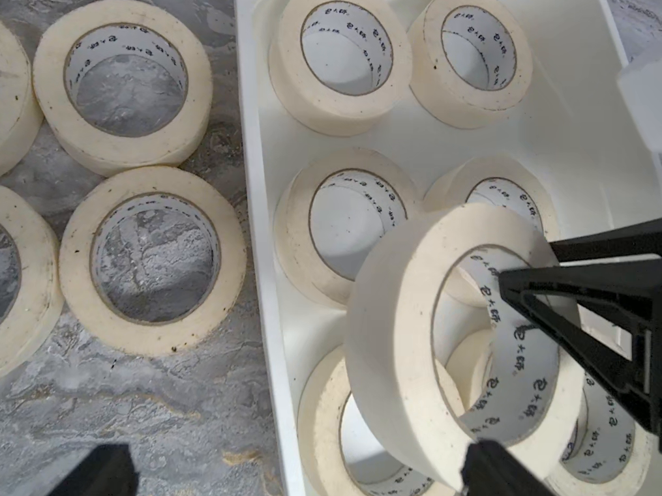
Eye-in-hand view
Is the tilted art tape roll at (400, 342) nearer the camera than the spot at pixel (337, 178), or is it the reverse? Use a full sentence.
Checking the tilted art tape roll at (400, 342) against the spot at pixel (337, 178), the one with less depth is the tilted art tape roll at (400, 342).
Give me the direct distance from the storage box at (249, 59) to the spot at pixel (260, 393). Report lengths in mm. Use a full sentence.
As the crow flies, the storage box at (249, 59) to the spot at pixel (260, 393) is 211 millimeters.
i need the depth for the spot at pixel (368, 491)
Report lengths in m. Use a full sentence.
The range from the camera to the spot at pixel (368, 491) is 0.312 meters.
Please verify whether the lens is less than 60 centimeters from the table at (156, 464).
yes
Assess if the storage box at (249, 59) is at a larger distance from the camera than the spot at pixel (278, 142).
no
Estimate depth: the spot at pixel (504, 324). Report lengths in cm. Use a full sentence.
The depth of the spot at pixel (504, 324) is 27.9 centimeters.
